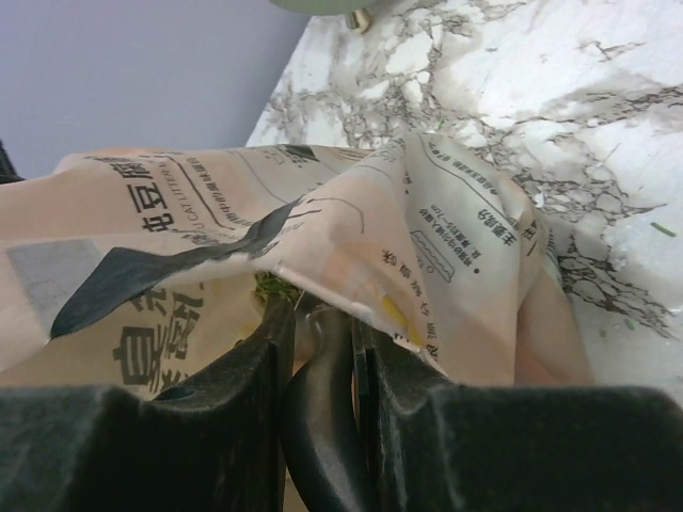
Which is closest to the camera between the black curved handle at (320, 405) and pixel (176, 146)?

black curved handle at (320, 405)

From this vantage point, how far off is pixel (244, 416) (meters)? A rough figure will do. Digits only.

0.07

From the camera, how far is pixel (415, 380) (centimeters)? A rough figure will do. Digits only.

8

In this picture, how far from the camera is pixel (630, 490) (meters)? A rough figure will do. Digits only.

0.03

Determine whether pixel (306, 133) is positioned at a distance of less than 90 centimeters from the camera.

Yes

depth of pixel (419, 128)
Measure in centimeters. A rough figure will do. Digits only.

32

